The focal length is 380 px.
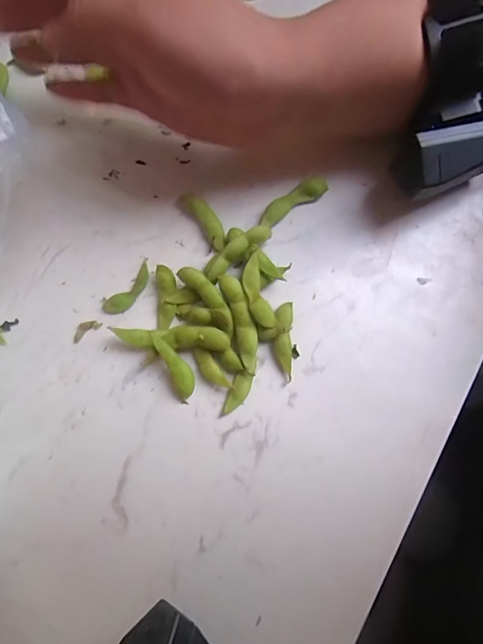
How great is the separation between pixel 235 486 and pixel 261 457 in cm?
2.2

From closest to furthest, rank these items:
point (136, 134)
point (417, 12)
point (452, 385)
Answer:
point (417, 12), point (452, 385), point (136, 134)

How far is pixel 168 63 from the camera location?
175 millimetres

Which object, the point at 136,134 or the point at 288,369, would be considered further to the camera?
the point at 136,134

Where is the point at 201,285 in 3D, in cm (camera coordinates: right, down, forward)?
(-2.4, -2.2, 23.0)

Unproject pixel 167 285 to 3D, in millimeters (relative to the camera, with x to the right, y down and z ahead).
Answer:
(-46, -22, 237)

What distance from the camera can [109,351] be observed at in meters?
0.237

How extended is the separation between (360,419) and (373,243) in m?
0.112

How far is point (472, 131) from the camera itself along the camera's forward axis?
21.2 cm

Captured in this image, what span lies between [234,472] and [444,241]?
19.9 cm

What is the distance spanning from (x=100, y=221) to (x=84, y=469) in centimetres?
15.6

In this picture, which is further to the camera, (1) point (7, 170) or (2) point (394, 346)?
(2) point (394, 346)

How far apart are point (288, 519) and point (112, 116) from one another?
287mm

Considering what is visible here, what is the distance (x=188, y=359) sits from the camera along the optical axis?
233mm

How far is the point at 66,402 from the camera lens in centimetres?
23.2

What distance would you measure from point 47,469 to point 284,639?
0.536 ft

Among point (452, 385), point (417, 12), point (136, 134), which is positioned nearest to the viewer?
point (417, 12)

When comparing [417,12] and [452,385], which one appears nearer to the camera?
[417,12]

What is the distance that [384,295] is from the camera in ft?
0.797

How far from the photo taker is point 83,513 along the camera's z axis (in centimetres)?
22.3

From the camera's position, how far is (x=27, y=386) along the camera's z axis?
0.767 ft

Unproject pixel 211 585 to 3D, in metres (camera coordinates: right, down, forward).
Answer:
(-0.017, 0.147, 0.212)

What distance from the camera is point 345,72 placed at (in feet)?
0.616
